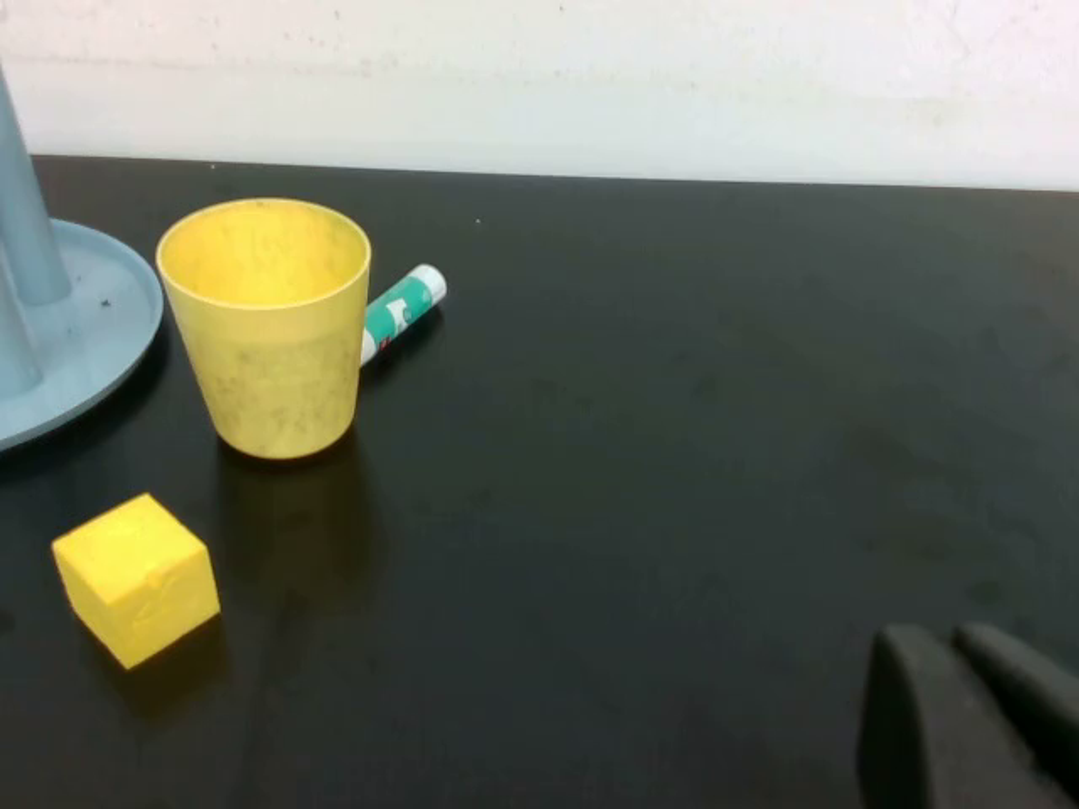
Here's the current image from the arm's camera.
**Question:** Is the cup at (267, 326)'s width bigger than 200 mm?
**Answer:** no

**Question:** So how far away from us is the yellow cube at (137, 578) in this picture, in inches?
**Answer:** 12.4

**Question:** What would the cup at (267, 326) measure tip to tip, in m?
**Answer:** 0.102

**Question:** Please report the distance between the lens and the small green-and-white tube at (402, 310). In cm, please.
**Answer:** 46.9

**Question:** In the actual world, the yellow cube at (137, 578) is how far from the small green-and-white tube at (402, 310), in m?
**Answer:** 0.193

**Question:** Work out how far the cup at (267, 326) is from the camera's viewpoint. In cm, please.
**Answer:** 35.5

